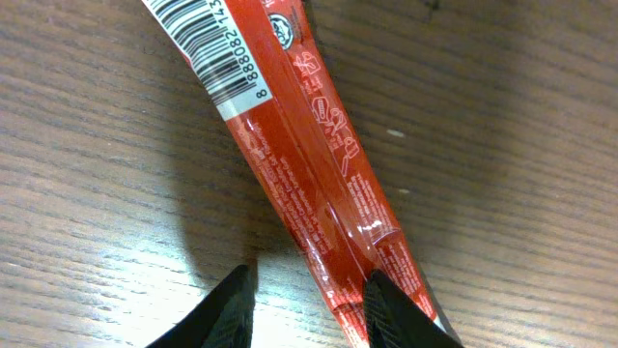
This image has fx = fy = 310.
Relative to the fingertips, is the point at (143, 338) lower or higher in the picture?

lower

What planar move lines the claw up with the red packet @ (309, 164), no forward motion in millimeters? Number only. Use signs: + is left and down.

+0, -38

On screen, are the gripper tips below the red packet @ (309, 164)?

yes

